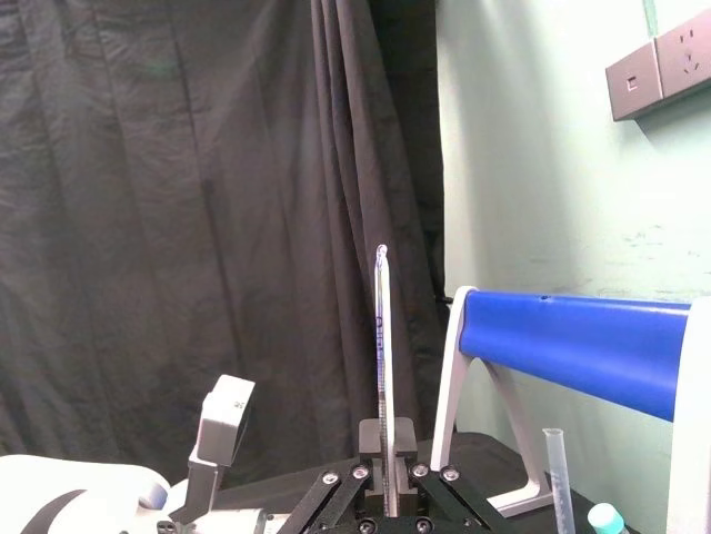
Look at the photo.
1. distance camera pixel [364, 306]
103.2 centimeters
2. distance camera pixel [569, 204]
84.9 centimeters
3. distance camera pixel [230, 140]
114.4 centimeters
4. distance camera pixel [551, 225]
90.6 centimeters
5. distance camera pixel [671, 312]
25.9 centimeters
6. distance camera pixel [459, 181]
124.3 centimeters
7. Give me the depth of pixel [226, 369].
116.3 centimeters
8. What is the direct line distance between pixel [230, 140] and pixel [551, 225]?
81.4 centimeters
